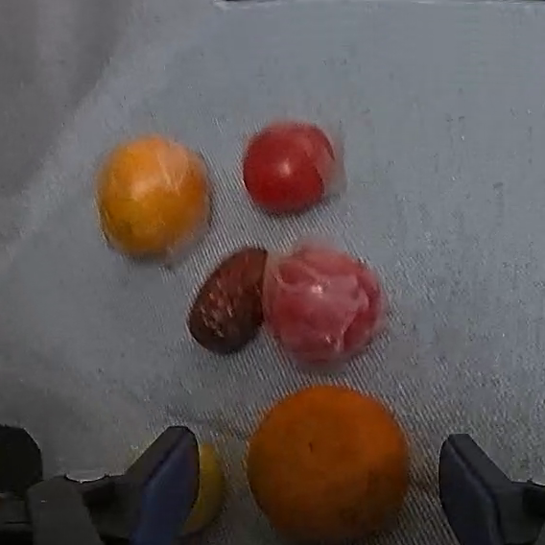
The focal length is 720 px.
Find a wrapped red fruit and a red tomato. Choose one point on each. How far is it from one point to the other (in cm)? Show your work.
Wrapped red fruit: at (323, 304), depth ≈ 18.5 cm
Red tomato: at (286, 164), depth ≈ 22.3 cm
Gap across the image ≈ 4.4 cm
Depth gap = 22.3 - 18.5 = 3.8 cm
Total distance = √(gap across the image² + depth gap²) = √(4.4² + 3.8²) = 5.8 cm
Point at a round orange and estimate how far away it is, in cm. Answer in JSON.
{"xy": [328, 463], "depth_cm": 15.4}
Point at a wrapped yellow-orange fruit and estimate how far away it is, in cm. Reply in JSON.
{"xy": [151, 197], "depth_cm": 22.3}
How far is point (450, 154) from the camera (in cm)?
23.5
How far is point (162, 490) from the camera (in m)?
0.107
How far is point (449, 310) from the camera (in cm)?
19.9
